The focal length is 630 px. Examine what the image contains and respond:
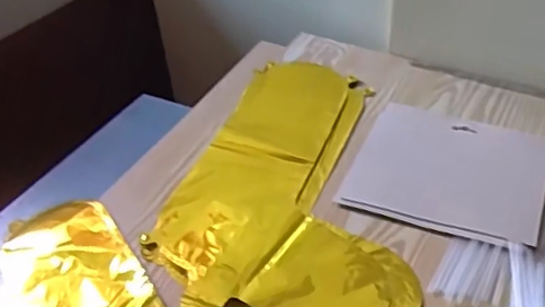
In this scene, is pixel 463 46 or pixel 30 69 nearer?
pixel 463 46

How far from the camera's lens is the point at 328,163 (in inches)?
28.03

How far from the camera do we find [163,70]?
1280mm

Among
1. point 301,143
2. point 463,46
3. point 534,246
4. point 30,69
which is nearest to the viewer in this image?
point 534,246

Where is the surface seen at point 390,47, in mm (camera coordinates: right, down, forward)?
(163, -146, 881)

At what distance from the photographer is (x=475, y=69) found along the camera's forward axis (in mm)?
826

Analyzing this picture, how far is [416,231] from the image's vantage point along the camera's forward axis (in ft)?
2.043

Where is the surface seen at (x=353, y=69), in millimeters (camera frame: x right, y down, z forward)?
(109, -114, 862)

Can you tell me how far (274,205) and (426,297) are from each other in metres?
0.186

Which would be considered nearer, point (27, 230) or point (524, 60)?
point (27, 230)

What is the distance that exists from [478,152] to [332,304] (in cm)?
26.1

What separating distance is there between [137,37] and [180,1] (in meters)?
0.117

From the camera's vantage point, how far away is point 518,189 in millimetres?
650

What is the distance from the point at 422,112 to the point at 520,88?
144 millimetres

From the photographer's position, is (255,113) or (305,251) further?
(255,113)

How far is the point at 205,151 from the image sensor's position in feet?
2.429

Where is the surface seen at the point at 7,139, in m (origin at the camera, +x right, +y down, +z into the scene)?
(-0.461, -0.024, 1.111)

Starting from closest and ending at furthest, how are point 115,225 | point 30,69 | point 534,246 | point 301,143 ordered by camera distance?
point 534,246
point 115,225
point 301,143
point 30,69

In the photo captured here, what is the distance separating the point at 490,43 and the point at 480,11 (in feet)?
0.140

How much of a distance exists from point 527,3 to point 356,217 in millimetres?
353

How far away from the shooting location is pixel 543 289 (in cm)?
55.4

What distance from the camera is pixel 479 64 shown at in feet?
2.695

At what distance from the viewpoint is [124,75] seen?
48.54 inches
